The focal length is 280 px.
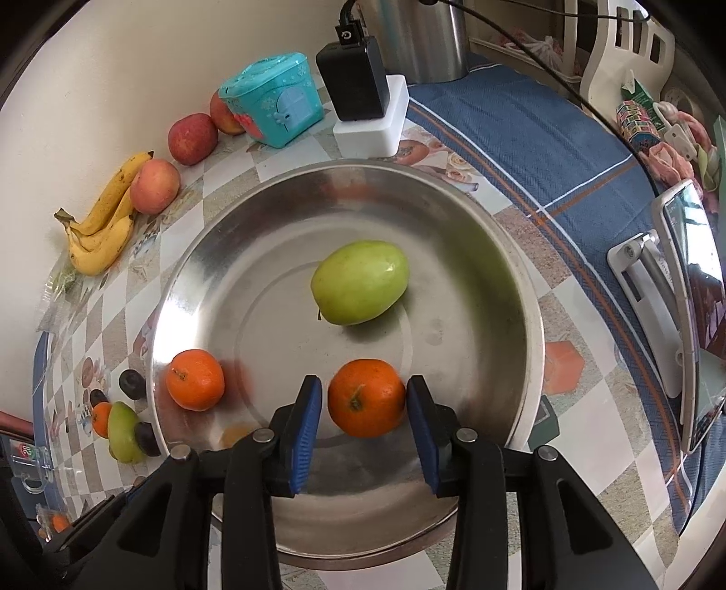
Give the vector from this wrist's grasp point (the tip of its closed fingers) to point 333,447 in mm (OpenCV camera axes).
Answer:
(-16, 36, 8)

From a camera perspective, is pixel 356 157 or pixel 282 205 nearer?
pixel 282 205

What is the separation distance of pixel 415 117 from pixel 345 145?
8.2 centimetres

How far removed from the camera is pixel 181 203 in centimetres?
25.8

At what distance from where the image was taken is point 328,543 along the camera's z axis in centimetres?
9.8

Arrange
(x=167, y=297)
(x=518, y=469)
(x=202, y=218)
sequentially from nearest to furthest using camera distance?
(x=518, y=469), (x=167, y=297), (x=202, y=218)

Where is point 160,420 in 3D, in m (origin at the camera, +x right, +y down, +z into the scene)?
(-0.129, 0.069, 0.135)

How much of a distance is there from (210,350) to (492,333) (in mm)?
179

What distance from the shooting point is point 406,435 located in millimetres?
131

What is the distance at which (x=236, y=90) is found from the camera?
171mm

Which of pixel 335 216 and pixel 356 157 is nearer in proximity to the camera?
pixel 335 216

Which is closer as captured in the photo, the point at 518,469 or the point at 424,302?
the point at 518,469

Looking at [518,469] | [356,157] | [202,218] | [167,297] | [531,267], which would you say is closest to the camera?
[518,469]

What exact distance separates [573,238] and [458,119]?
5.94 inches

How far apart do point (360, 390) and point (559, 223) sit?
0.167 meters

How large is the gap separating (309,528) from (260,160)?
1.007ft

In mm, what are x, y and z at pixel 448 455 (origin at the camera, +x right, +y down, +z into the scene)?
(25, 42, 71)

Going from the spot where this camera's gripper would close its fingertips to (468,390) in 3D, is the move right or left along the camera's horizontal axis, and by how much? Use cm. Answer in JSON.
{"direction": "right", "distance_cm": 5.2}

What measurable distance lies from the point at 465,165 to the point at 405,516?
0.226 m

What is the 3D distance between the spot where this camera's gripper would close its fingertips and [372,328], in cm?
3.9

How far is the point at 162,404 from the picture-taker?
5.61 inches

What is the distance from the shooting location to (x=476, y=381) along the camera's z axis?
128mm

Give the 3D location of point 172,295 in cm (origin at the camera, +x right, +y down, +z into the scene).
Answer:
(-13.6, -1.2, 16.7)

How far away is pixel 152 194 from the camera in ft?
0.775

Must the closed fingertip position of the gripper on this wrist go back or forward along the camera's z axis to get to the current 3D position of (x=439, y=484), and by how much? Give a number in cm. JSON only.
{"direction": "back", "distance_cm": 6.5}

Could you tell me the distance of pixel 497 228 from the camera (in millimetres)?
121

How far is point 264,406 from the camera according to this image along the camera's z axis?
0.507ft
